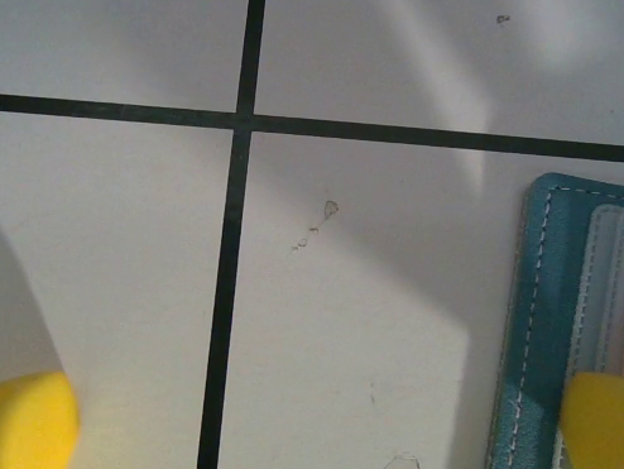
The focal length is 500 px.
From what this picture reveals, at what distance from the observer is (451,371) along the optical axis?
0.331 feet

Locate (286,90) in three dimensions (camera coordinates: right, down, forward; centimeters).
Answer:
(-0.6, -3.2, 11.0)

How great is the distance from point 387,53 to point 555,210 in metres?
0.05

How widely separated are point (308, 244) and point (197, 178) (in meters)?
0.03

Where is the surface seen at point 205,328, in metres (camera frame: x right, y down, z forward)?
(-0.021, 0.019, 0.100)

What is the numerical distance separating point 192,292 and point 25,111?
0.178 ft

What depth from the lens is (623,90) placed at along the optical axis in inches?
4.47

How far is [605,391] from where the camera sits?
8.4cm

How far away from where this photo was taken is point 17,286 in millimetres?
100

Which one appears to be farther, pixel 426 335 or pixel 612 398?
pixel 426 335

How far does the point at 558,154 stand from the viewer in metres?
0.11

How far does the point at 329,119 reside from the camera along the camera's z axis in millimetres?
109

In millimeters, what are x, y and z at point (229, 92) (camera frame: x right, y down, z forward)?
(-18, -31, 110)

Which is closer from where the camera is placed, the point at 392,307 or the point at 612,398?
the point at 612,398

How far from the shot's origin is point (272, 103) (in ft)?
0.36

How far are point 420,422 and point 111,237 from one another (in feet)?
0.24

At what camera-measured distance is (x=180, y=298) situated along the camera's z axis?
0.332 feet

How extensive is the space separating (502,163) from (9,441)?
0.10 meters

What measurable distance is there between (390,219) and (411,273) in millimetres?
12

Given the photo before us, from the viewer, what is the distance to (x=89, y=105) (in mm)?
108
